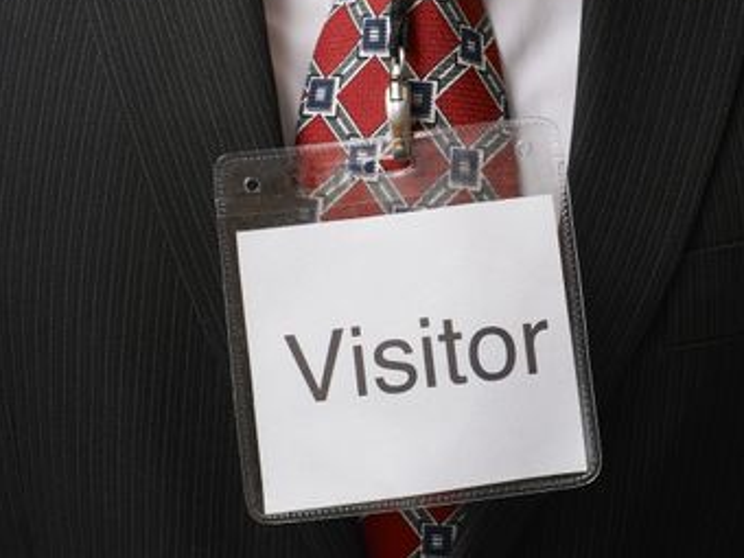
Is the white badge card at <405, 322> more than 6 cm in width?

yes

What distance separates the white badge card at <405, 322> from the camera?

65.6 cm

